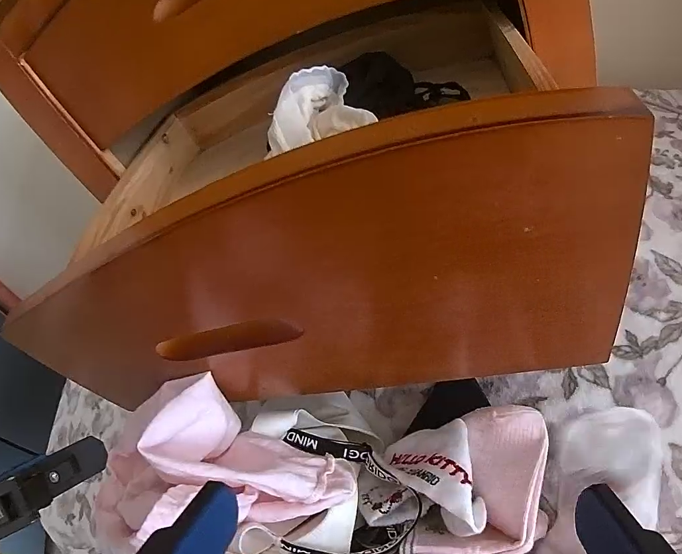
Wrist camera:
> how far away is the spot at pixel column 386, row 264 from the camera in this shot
14.3 cm
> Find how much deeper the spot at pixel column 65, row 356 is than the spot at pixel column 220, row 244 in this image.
9.6 cm
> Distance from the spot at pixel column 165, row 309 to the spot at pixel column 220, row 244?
6.1 cm
